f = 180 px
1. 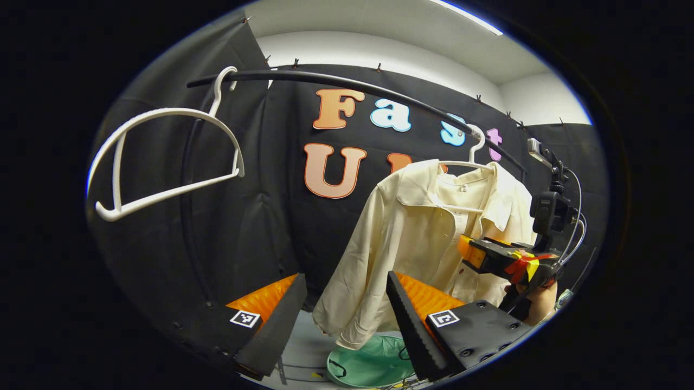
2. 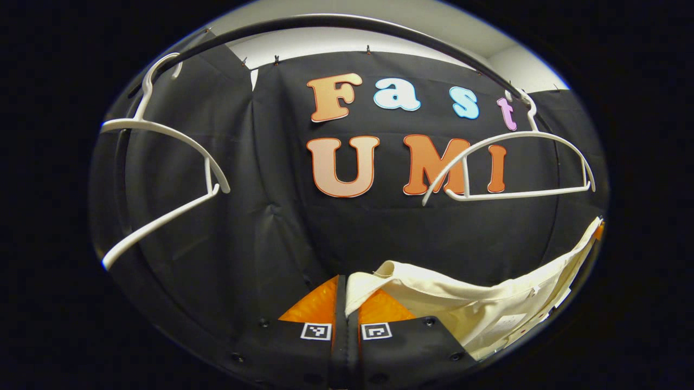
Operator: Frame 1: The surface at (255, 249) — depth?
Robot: About 823 millimeters
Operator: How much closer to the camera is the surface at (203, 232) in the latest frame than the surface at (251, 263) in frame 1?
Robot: 345 millimeters
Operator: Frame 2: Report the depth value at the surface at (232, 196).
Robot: About 592 millimeters
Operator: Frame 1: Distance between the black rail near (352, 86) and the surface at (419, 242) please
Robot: About 328 millimeters
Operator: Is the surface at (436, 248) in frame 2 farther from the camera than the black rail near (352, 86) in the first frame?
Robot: Yep
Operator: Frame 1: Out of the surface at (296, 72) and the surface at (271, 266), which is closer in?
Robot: The surface at (296, 72)
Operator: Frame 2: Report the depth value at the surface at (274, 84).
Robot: About 716 millimeters
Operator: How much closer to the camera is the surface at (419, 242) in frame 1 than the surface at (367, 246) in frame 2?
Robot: 522 millimeters
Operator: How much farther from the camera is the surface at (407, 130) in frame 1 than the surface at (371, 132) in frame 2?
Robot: 111 millimeters
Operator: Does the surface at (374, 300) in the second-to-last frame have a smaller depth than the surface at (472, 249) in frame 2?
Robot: Yep
